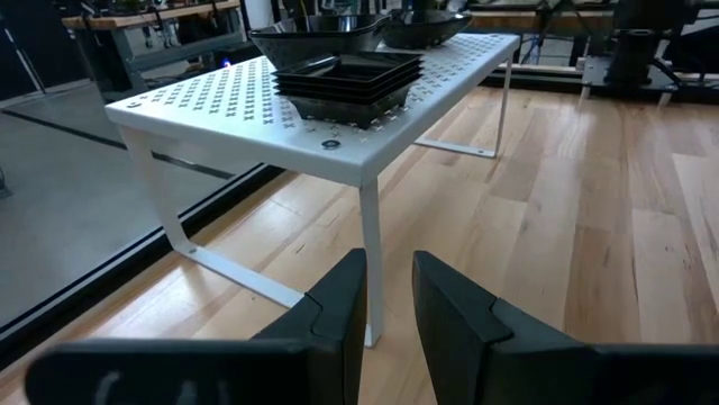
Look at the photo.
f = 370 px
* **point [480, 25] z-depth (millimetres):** 1621
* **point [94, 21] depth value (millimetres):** 3027
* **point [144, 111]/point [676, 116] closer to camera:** point [144, 111]
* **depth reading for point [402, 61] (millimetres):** 224
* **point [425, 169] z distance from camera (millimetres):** 458
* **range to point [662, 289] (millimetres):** 280
